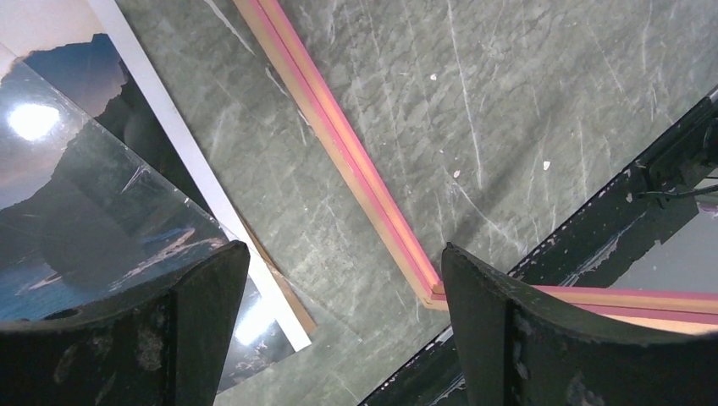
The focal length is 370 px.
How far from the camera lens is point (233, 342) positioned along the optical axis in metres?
0.336

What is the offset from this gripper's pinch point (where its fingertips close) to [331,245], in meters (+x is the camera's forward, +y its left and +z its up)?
(0.194, 0.019, -0.020)

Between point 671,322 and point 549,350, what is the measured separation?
0.794 feet

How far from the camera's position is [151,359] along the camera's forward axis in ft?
0.262

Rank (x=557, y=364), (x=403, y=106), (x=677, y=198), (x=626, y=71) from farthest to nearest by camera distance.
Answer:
(x=677, y=198), (x=626, y=71), (x=403, y=106), (x=557, y=364)

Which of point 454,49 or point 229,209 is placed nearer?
point 229,209

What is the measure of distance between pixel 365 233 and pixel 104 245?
21.8 centimetres

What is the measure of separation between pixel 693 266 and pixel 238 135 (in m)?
0.590

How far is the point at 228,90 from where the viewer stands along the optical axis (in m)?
0.290

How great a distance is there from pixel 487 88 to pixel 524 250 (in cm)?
18.3

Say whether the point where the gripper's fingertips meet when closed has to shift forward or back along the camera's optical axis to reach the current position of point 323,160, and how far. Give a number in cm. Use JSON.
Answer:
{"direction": "forward", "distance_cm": 17.4}

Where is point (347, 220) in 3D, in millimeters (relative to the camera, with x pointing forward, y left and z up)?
(342, 10, -14)

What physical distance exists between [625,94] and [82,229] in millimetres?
537

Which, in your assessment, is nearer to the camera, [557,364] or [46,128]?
[557,364]

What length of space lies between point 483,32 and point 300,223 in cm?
24.3

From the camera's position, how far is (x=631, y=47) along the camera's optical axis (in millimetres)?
382

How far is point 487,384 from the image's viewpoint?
3.81 inches

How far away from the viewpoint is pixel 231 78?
28.9 cm

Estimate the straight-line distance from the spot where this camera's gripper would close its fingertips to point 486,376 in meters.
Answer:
0.072

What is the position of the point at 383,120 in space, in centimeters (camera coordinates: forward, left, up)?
(32.9, -2.3, 7.6)

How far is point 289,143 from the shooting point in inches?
12.29

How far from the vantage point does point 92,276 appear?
0.957 ft

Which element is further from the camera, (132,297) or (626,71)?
(626,71)

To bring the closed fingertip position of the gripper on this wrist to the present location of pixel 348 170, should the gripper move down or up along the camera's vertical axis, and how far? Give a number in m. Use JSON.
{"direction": "up", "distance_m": 0.047}

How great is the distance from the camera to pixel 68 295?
0.953ft

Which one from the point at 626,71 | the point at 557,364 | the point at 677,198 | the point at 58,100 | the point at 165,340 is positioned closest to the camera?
the point at 557,364

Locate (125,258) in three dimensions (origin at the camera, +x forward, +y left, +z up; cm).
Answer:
(29.5, 18.9, -4.3)
